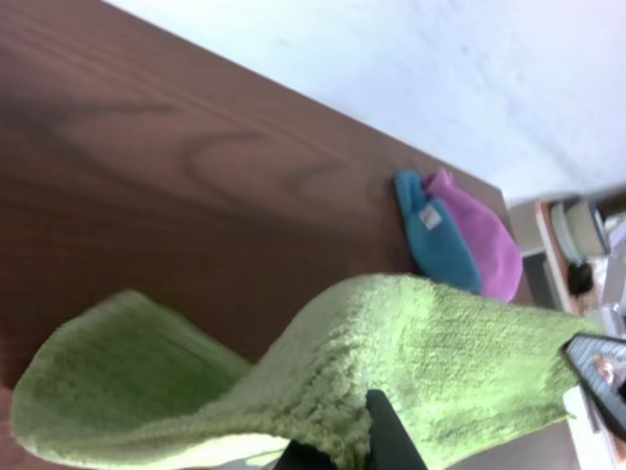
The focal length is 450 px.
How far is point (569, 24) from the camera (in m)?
0.521
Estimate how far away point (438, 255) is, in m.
0.542
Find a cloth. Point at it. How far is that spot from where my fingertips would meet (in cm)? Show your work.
Where the fingertips would meet: pixel (344, 412), depth ≈ 9.5 cm
Cloth: pixel (140, 402), depth ≈ 23.2 cm
Forward = object depth − fingertip depth = 23.2 − 9.5 = 13.7 cm
Right of the fingertips ≈ -10.7 cm
Down from the fingertips ≈ 4.4 cm
Straight-line distance = √(forward² + right² + down²) = √(13.7² + (-10.7)² + 4.4²) = 17.9 cm
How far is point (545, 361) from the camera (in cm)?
26.7
